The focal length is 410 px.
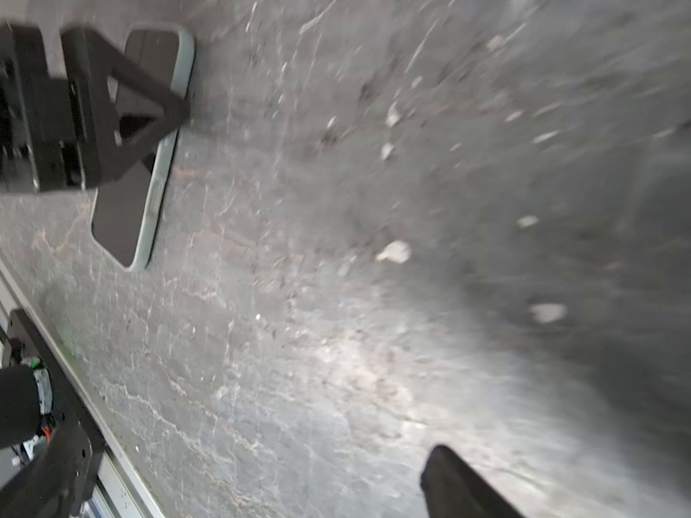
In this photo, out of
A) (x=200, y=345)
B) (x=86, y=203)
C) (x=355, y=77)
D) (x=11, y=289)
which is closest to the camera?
(x=355, y=77)

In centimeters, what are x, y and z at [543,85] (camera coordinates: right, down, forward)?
(6.1, -5.3, 14.6)

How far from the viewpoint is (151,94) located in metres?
0.194

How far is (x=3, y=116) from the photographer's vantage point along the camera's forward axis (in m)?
0.147

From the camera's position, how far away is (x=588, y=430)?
0.145 meters

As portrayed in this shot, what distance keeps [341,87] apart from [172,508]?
0.812 feet

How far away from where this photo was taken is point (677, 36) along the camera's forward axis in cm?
13.2

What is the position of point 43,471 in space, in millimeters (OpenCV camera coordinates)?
(-59, 40, 71)

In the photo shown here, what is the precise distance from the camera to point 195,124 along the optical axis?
0.228 meters

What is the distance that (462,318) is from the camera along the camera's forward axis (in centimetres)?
16.0

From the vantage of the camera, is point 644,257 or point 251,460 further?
point 251,460

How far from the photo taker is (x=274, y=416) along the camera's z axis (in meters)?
0.202

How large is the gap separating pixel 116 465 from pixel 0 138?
22.9 centimetres

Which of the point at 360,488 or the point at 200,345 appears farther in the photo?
the point at 200,345

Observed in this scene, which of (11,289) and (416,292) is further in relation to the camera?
(11,289)

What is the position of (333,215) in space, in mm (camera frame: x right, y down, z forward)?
(-7, -18, 184)

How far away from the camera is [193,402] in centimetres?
23.2

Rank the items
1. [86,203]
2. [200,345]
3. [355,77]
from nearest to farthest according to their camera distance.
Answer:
[355,77] → [200,345] → [86,203]

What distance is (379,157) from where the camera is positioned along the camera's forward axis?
0.173m

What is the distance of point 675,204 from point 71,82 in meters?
0.218

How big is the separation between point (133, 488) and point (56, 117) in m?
0.236

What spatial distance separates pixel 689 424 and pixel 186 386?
212 mm

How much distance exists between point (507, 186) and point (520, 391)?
63 millimetres
